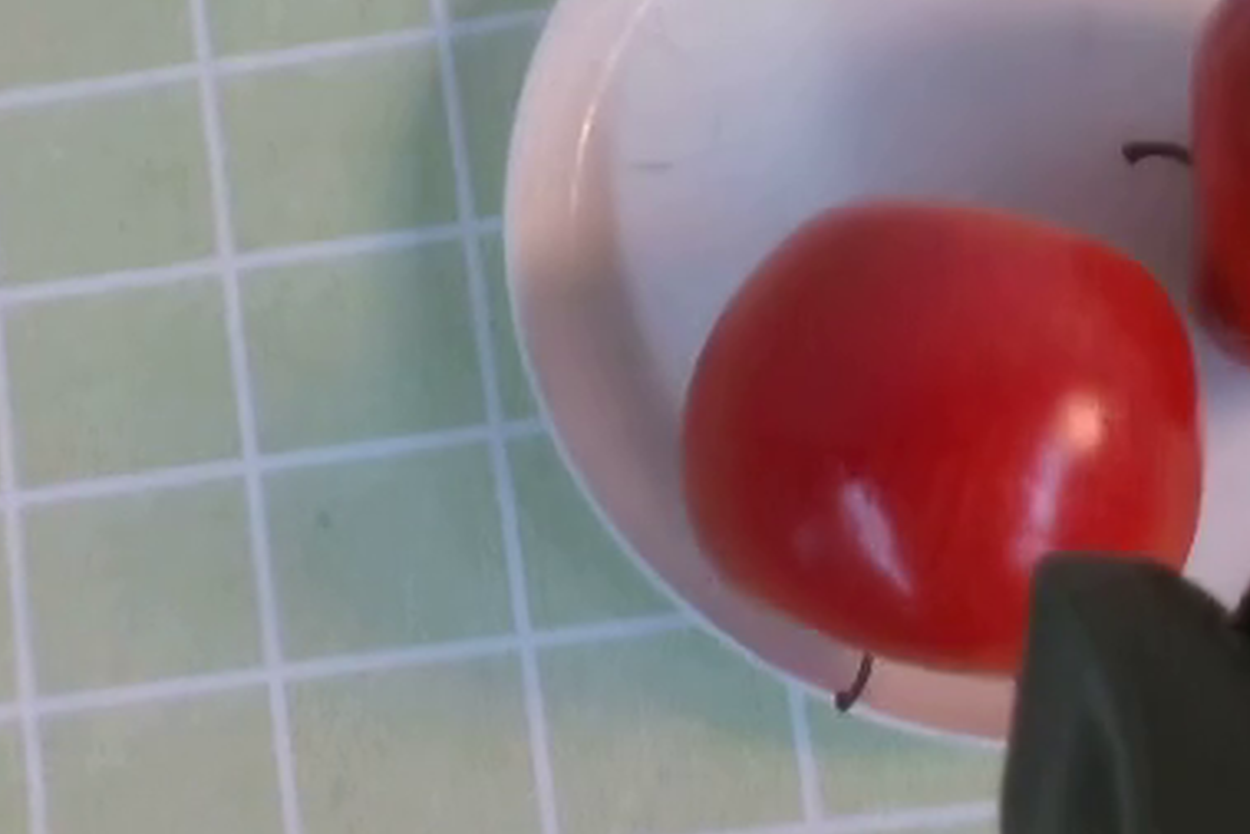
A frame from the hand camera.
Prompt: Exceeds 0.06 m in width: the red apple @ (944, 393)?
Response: Yes.

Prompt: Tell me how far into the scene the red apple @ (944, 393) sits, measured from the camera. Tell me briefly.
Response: Depth: 0.302 m.

